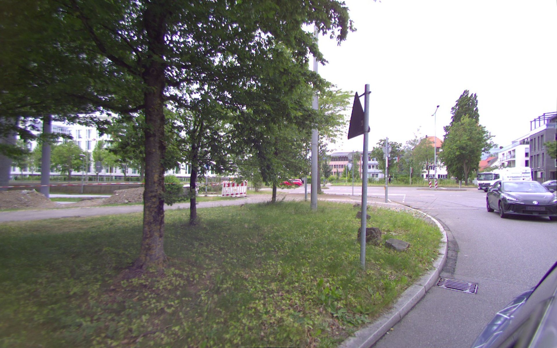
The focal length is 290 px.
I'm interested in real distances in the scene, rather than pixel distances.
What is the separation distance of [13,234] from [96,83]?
6445mm

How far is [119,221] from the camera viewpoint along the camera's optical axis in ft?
29.2

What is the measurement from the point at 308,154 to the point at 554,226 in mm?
8361

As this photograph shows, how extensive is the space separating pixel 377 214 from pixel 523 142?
81702 mm

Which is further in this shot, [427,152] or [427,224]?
[427,152]

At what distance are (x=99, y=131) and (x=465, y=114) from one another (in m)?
63.2

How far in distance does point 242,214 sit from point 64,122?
228 inches

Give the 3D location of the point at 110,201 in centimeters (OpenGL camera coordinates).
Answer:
(-852, -154, -1489)

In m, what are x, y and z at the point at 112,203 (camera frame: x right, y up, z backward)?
(-8.30, -1.61, -14.73)

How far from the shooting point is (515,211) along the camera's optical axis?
11034 mm

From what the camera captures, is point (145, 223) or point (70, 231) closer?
point (70, 231)

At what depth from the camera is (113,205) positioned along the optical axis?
46.4 ft

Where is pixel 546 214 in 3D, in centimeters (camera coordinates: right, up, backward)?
(990, -152, -1047)

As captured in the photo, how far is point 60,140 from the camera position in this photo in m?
8.52

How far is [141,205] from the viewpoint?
1411 centimetres

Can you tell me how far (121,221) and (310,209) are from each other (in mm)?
6333

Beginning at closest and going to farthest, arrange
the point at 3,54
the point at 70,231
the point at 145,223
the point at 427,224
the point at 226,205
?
the point at 3,54
the point at 70,231
the point at 145,223
the point at 427,224
the point at 226,205

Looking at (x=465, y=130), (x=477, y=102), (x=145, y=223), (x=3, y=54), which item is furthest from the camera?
(x=477, y=102)

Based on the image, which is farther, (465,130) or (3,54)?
(465,130)

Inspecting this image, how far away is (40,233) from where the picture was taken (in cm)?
721

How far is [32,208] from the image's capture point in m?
13.1

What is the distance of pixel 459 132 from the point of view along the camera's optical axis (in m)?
55.1

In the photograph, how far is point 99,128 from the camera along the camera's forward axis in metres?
5.71
